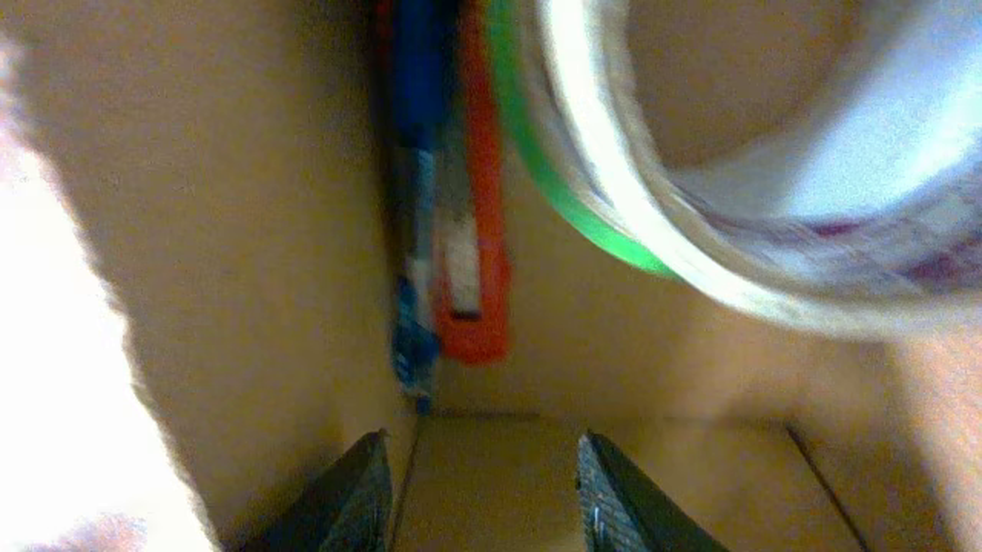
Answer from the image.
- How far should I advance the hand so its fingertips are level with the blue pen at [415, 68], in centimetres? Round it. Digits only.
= 5
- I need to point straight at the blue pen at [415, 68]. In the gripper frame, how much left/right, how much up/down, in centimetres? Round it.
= left: 2, up: 7
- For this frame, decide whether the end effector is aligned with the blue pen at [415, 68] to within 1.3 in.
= no
